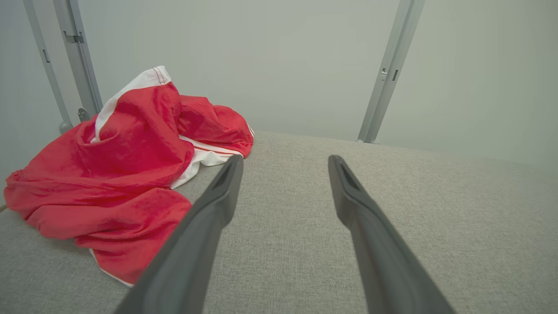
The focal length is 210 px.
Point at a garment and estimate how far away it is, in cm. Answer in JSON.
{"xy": [90, 193], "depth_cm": 22.2}
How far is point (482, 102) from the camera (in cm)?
72.3
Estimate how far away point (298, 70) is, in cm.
69.5
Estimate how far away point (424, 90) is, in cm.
71.6
